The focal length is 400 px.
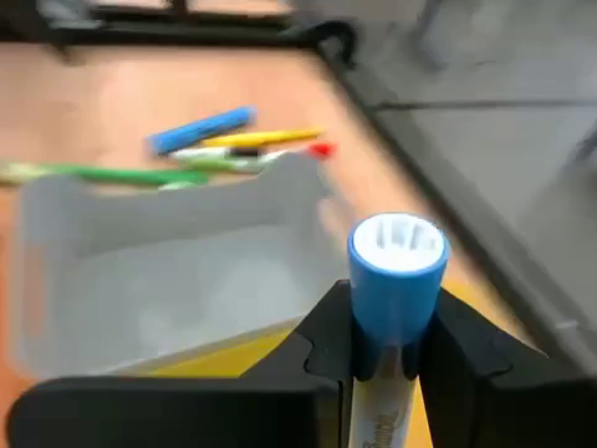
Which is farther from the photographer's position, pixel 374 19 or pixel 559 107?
pixel 374 19

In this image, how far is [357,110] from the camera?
523 mm

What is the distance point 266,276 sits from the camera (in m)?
0.325

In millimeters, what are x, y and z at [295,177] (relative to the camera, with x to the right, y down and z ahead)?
(-2, -37, 326)

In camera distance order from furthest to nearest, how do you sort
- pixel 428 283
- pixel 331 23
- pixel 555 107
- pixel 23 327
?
pixel 555 107 → pixel 331 23 → pixel 23 327 → pixel 428 283

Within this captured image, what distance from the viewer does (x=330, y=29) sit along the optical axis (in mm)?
605

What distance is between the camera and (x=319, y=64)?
589 millimetres

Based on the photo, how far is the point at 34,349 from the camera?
0.655 feet

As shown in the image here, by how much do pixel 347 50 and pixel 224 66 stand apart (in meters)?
0.213

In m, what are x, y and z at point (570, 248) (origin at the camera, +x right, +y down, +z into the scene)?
(1.247, 0.111, 1.723)

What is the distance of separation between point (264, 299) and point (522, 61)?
11.917 ft

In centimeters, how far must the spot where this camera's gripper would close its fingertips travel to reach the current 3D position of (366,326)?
2.8

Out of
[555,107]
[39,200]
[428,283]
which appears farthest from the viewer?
[555,107]

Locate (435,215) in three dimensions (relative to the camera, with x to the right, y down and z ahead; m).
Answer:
(0.144, -0.008, 0.410)

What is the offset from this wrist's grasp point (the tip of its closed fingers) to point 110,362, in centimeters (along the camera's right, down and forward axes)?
(-13.9, 6.8, 15.6)

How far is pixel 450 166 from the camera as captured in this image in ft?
6.485

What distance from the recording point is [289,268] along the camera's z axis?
0.334 m

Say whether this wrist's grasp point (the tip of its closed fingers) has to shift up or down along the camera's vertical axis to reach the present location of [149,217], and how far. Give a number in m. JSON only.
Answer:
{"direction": "up", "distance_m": 0.024}

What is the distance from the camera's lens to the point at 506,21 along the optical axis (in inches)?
143.96

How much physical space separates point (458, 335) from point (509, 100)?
300.1cm

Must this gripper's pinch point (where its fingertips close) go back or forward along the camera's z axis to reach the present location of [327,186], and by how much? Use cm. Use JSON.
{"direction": "forward", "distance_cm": 19.7}

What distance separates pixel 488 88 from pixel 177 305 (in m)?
2.890

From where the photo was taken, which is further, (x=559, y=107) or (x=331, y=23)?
(x=559, y=107)

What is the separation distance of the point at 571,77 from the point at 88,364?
3.891 m

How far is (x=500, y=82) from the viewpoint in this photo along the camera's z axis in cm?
275.2

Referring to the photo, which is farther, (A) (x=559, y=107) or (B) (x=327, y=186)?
(A) (x=559, y=107)

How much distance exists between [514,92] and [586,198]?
1.047 meters
